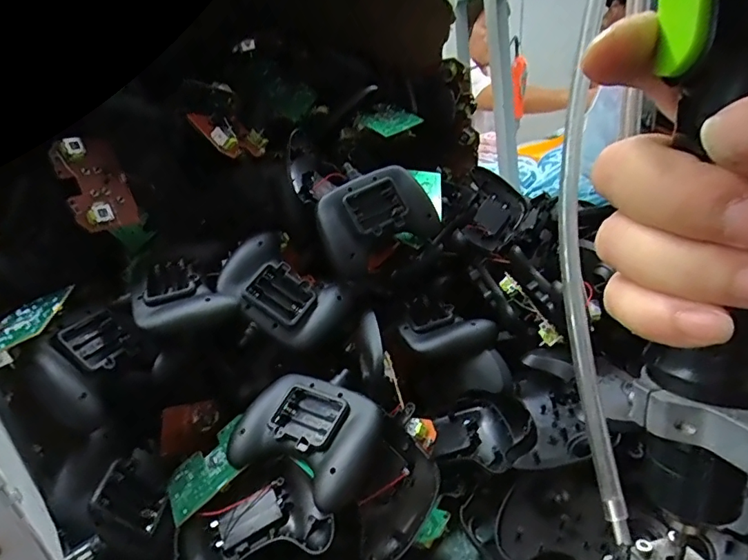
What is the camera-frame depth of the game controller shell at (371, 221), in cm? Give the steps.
Edges: (323, 245), (425, 192)
Actual size parallel to the image plane ≈ 11.2 cm
Size in pixels = √((425 - 323)² + (245 - 192)²) = 115 px
Focal length ≈ 500 px
Depth = focal length × actual size / size in pixels = 500 × 11.2 / 115 = 48.7 cm
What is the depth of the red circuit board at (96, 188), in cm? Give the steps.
Edges: (72, 137), (110, 230)
Actual size parallel to the image plane ≈ 9.4 cm
Size in pixels = √((110 - 72)² + (230 - 137)²) = 100 px
Depth = focal length × actual size / size in pixels = 500 × 9.4 / 100 = 47.0 cm
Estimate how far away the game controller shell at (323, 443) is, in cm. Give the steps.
Edges: (247, 409), (368, 472)
Actual size parallel to the image plane ≈ 10.6 cm
Size in pixels = √((368 - 247)² + (472 - 409)²) = 136 px
Depth = focal length × actual size / size in pixels = 500 × 10.6 / 136 = 39.0 cm
